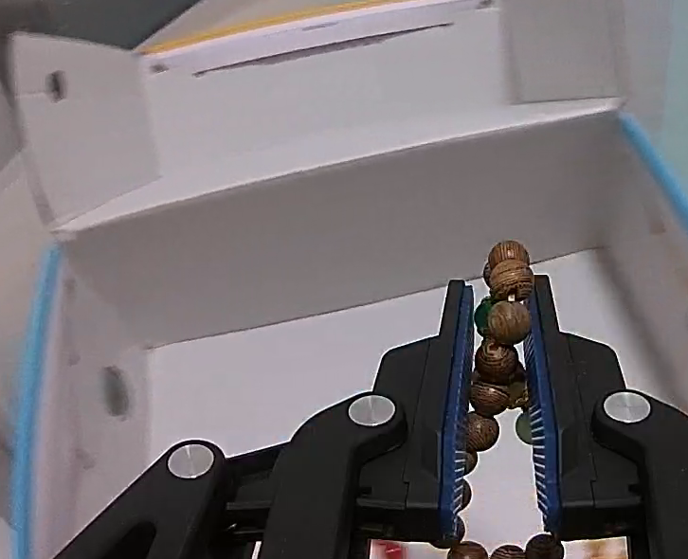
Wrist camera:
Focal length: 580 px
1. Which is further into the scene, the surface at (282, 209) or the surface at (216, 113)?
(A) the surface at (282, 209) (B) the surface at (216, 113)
(B) the surface at (216, 113)
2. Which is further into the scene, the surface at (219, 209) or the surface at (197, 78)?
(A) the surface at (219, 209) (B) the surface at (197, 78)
(B) the surface at (197, 78)
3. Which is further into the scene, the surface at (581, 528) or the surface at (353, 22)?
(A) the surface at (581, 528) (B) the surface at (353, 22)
(B) the surface at (353, 22)
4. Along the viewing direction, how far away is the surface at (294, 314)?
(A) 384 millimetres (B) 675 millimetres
(A) 384 millimetres
